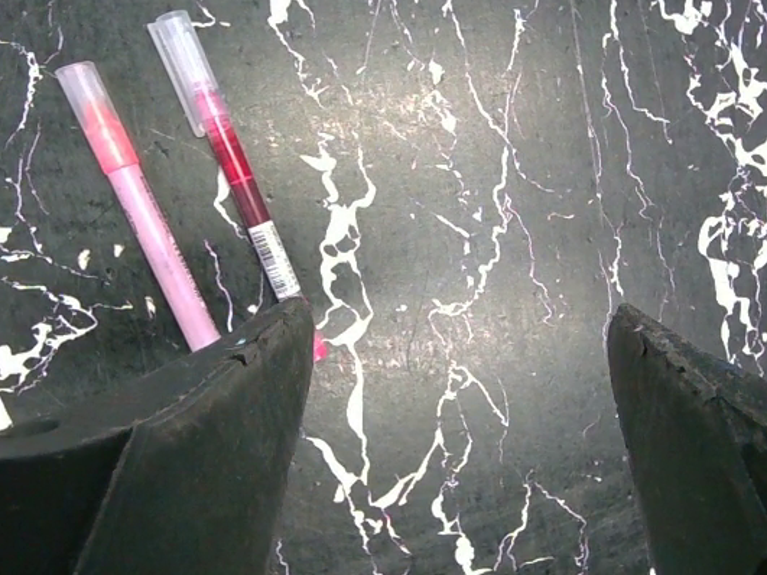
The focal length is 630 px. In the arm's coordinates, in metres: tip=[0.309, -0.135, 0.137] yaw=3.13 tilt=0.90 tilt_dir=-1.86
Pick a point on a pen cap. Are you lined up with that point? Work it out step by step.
Pen cap: at (77, 75)
Spot straight below the gripper: (367, 272)
Gap right in the image ≈ -0.105 m
Gap up in the image ≈ 0.072 m
Image right, in the arm's axes = (cos(yaw), sin(yaw)) = (cos(3.13), sin(3.13)) = (-1.000, 0.012)
Image up, in the arm's axes = (-sin(yaw), cos(yaw)) = (-0.012, -1.000)
Move = gap right × image right + gap up × image up = -0.105 × (-1.000, 0.012) + 0.072 × (-0.012, -1.000) = (0.104, -0.073) m
Goal = tip + move = (0.309, -0.135) + (0.104, -0.073) = (0.413, -0.208) m
Distance to move = √(0.104² + (-0.073)²) = 0.127 m
Lined up (within 0.02 m)? 0.127 ≥ 0.02, so no
